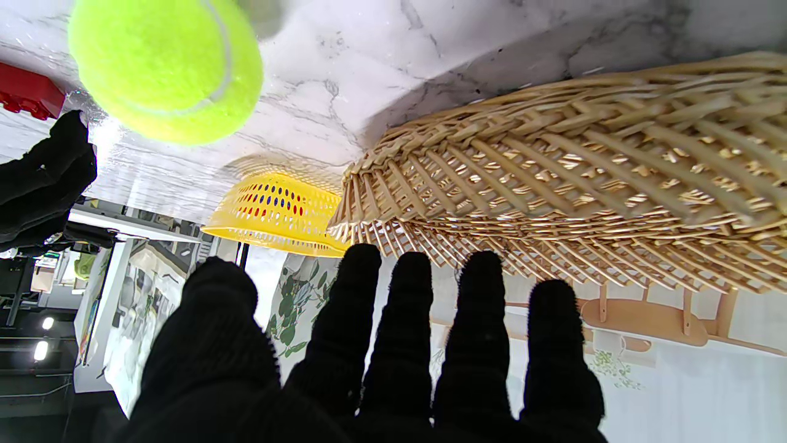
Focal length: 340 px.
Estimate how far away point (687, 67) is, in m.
0.126
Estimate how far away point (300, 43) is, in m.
0.159
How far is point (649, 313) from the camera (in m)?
0.565
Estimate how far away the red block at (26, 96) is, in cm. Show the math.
Physical span ≈ 2.7 cm
Edge pixels: (23, 110), (34, 73)
Span in the image = √((34 - 23)² + (110 - 73)²) = 39 px
Depth = focal length × physical span / span in the image = 340 × 2.7 / 39 = 23.5 cm
